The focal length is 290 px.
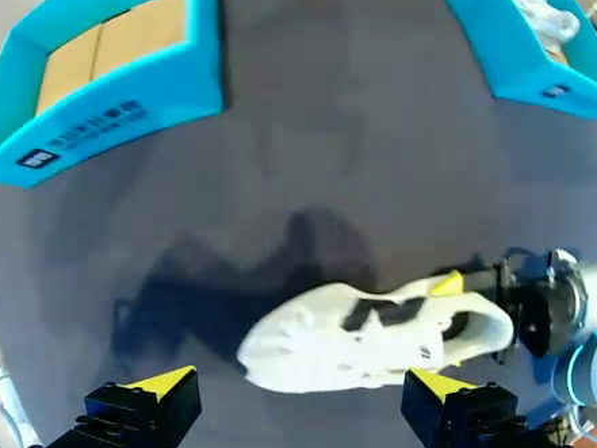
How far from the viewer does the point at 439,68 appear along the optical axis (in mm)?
350

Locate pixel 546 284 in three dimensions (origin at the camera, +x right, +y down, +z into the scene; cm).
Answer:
(27.6, 5.5, 22.5)

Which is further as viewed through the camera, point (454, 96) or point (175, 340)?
point (454, 96)

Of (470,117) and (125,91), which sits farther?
(470,117)

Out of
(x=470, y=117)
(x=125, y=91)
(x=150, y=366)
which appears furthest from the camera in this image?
(x=470, y=117)

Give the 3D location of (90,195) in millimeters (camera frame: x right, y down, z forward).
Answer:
(-293, -51, 326)

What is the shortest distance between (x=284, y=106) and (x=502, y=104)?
0.351 metres

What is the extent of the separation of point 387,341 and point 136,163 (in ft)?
1.199

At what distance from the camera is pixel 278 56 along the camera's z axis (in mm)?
343

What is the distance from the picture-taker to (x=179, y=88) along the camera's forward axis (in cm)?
25.7

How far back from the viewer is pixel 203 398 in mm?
315

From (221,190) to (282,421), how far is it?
0.311 metres

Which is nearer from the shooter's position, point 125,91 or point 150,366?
point 125,91

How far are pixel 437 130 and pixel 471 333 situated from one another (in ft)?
0.867

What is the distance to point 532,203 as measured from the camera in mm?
344

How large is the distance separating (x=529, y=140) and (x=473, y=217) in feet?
0.673

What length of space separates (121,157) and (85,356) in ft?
0.983

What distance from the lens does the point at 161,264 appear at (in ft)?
1.064

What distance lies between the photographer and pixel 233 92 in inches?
13.32

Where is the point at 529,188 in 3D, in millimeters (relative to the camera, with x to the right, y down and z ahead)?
(366, -72, 346)

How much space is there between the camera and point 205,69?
245 millimetres

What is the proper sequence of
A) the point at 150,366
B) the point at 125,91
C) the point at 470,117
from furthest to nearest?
the point at 470,117 → the point at 150,366 → the point at 125,91

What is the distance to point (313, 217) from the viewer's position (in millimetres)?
333
